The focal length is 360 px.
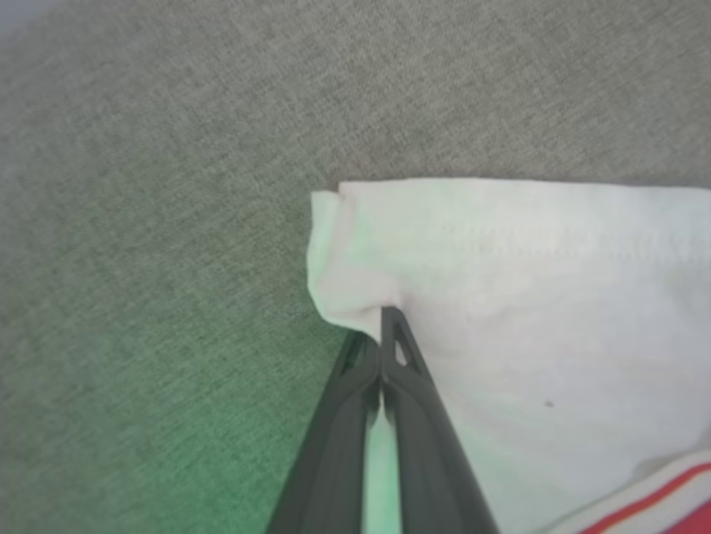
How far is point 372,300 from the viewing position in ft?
0.326

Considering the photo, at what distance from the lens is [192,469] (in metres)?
0.102

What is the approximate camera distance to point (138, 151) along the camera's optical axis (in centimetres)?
10.4

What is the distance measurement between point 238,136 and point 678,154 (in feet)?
0.421

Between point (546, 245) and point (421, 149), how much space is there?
0.147 feet

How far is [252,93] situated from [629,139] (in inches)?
4.31

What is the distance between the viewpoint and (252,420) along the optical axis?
0.332 ft

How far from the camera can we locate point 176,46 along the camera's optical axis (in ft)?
0.345

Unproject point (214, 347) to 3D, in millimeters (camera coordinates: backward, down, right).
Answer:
(-101, 21, -37)

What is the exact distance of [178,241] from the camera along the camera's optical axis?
102 mm

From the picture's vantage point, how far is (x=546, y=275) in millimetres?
100

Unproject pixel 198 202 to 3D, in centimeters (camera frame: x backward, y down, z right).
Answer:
(-10.2, -1.8, -4.3)

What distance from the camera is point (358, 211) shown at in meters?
0.099

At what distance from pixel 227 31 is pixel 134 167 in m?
0.048

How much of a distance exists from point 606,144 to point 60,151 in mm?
155

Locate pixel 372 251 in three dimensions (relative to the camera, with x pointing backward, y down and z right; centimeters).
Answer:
(-9.9, -0.4, 0.5)

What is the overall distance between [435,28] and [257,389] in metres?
0.113

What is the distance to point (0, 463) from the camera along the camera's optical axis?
0.336ft
